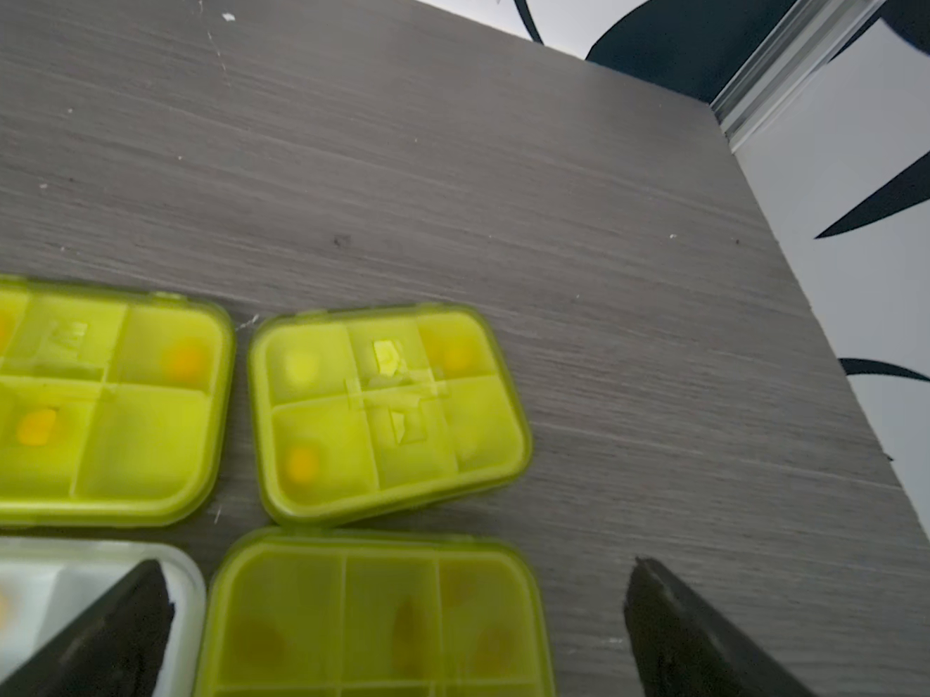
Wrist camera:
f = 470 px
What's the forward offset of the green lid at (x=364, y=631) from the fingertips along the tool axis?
13 mm.
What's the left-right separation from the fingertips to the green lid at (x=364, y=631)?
Left 14 mm.
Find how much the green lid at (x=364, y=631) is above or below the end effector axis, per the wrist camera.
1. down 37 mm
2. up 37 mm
1.
